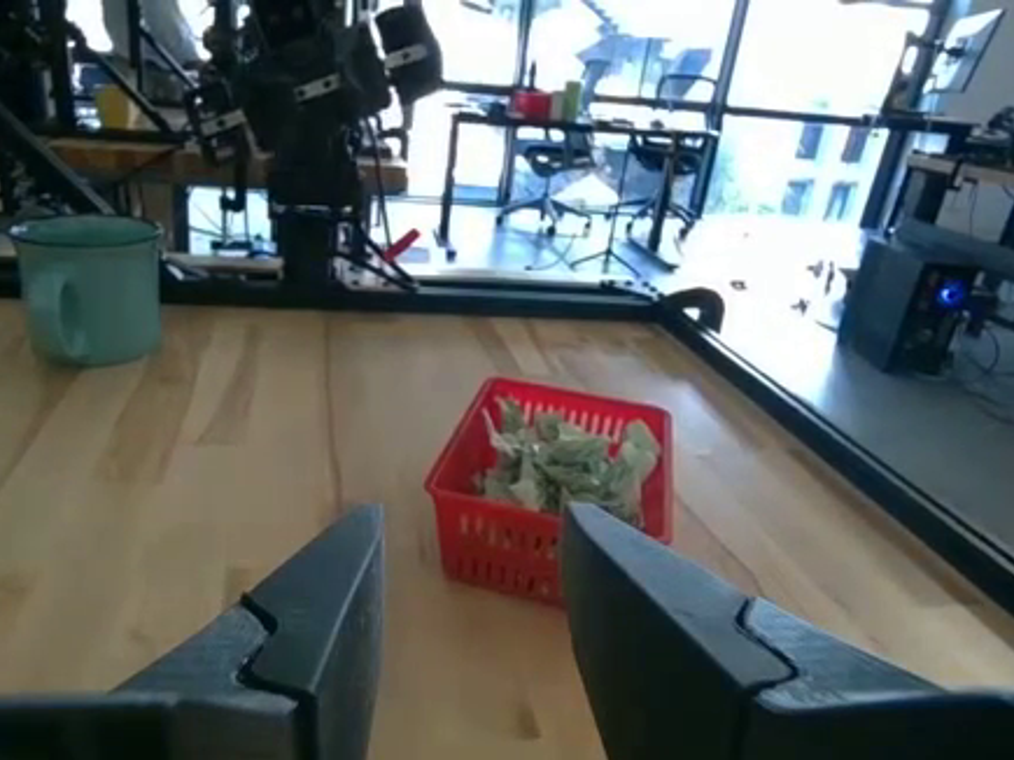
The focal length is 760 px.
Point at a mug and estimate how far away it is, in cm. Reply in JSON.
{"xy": [92, 285], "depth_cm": 54.9}
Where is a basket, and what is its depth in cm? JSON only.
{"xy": [497, 544], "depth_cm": 35.7}
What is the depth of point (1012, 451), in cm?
256.2
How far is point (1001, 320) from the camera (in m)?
3.068
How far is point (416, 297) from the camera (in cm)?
76.2
